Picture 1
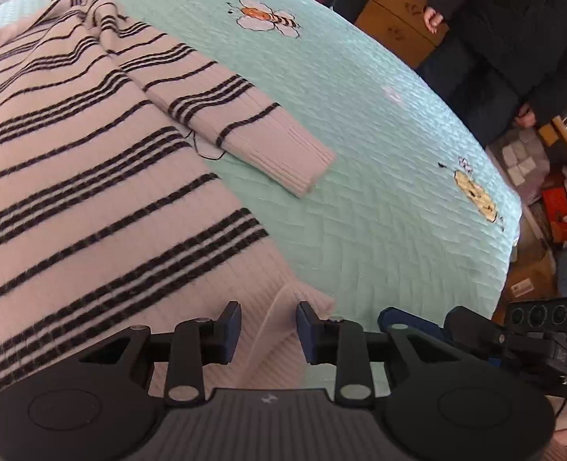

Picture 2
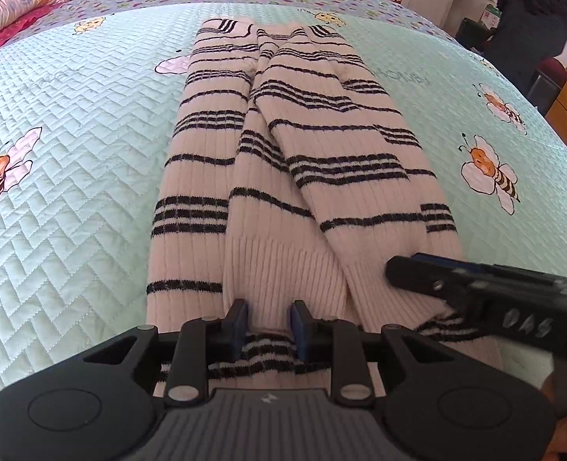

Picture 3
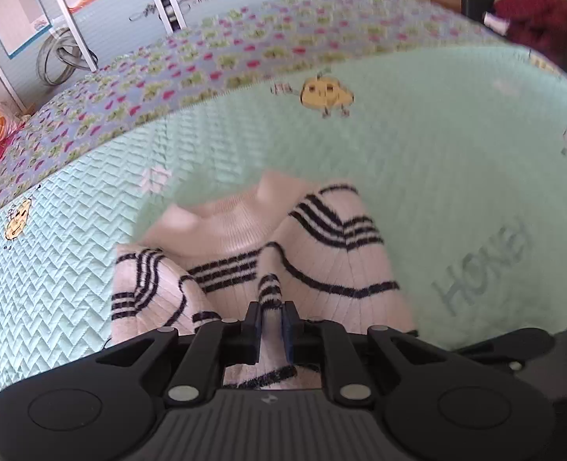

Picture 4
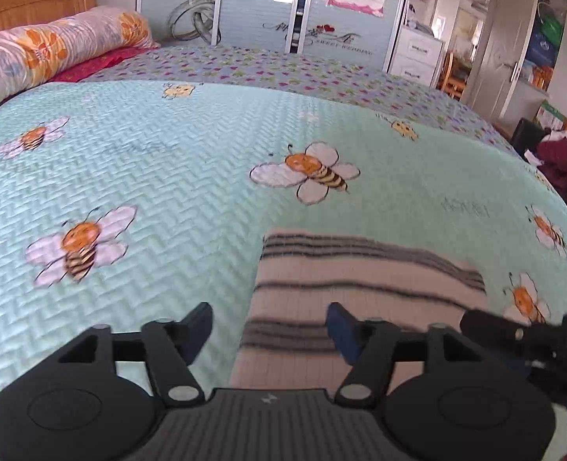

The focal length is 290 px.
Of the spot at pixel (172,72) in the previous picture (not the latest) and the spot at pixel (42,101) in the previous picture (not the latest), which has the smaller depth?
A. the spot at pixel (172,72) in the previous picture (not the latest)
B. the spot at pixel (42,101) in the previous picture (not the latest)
A.
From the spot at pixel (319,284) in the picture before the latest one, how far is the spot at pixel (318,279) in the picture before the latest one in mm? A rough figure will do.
4 mm
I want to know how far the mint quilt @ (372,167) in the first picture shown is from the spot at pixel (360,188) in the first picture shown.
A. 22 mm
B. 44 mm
B.
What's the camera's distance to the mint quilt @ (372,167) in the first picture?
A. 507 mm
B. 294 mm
B.
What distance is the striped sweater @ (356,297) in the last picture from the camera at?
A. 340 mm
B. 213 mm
B.
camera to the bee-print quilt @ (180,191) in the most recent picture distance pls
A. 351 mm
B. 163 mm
A.
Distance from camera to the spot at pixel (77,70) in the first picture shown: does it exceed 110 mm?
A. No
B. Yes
B.
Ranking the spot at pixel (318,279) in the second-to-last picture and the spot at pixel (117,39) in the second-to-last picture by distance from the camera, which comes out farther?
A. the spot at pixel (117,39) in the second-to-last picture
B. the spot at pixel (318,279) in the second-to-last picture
A.
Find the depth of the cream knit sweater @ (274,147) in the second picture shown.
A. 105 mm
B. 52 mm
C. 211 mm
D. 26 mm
C.
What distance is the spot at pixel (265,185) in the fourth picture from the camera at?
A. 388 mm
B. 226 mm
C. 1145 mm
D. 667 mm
A.
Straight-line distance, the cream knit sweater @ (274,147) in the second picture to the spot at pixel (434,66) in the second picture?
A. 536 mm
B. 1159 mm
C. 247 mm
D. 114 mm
A.
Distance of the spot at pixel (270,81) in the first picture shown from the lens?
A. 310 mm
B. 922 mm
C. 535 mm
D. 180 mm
A.
